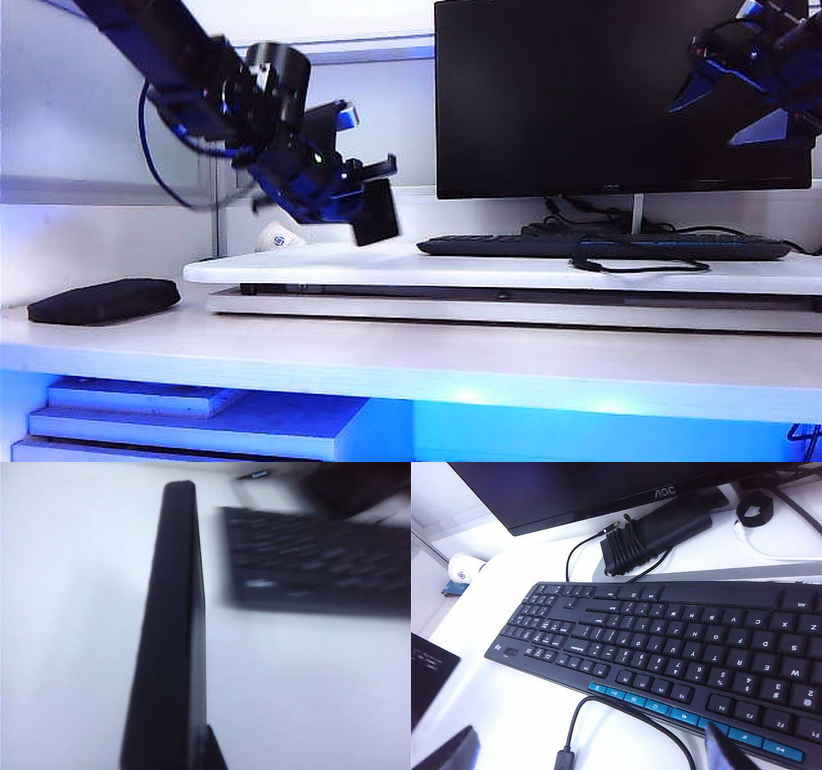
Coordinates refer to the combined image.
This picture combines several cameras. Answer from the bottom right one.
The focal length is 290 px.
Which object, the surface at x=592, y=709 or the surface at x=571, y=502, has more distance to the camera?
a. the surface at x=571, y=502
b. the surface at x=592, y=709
a

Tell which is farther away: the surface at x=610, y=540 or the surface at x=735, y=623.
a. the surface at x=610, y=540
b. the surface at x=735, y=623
a

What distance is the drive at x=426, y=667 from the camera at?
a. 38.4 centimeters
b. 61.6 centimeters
a

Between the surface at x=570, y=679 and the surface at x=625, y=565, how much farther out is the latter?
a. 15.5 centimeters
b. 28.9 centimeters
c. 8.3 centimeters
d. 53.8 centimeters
c

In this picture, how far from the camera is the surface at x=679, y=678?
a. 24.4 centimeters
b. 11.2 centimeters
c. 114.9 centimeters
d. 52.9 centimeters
a

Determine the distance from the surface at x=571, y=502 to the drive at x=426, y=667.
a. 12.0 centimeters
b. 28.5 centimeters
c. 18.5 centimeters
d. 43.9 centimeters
b

